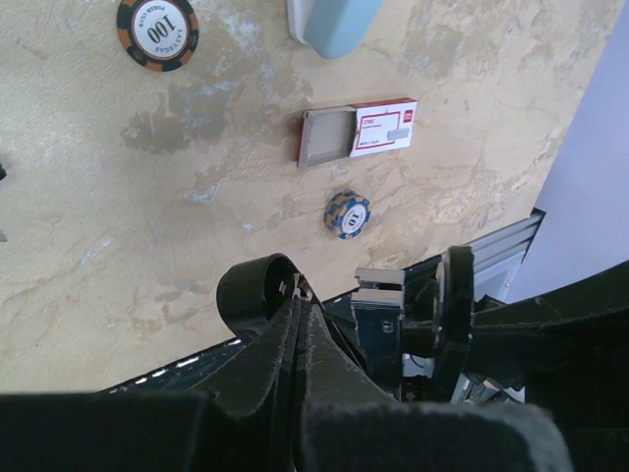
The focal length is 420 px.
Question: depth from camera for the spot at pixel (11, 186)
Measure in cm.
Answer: about 20.6 centimeters

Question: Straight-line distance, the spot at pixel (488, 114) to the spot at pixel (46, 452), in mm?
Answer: about 482 millimeters

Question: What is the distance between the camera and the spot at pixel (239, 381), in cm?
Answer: about 7.9 centimeters

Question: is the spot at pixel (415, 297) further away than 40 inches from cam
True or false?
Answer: false

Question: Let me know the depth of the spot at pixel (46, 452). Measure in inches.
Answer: about 1.2 inches

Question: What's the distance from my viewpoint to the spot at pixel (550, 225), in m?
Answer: about 0.682 meters

